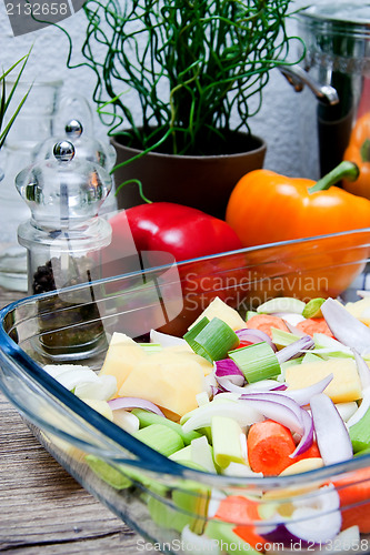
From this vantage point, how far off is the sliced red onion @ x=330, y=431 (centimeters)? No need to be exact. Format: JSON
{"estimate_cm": 56}
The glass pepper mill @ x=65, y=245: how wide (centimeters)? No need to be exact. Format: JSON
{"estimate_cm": 6}
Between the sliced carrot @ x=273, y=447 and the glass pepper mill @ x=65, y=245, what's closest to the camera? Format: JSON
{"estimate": "sliced carrot"}
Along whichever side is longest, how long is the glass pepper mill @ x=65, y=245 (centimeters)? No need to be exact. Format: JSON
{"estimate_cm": 14}
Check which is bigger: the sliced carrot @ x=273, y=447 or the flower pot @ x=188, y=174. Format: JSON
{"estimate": "flower pot"}
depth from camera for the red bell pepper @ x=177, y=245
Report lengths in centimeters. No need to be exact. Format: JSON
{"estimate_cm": 77}
